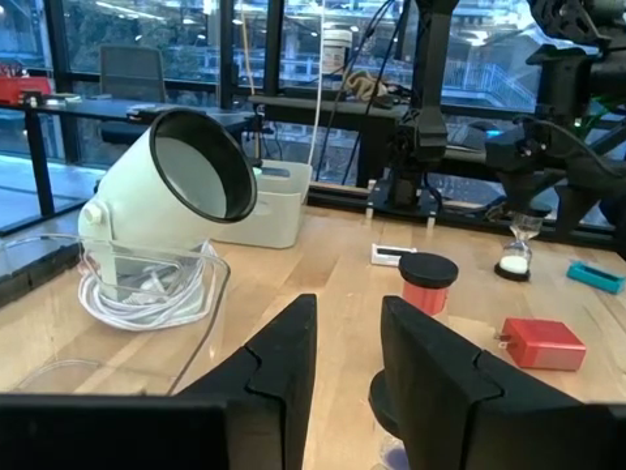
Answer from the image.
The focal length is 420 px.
how far should the hand go to the side and up or down to be in front of the red plug block at 545,346
=> Just 20.0cm to the right and 16.1cm down.
Checking: how far is the red plug block at 545,346 from my camera right now?
=> About 37.2cm from the camera.
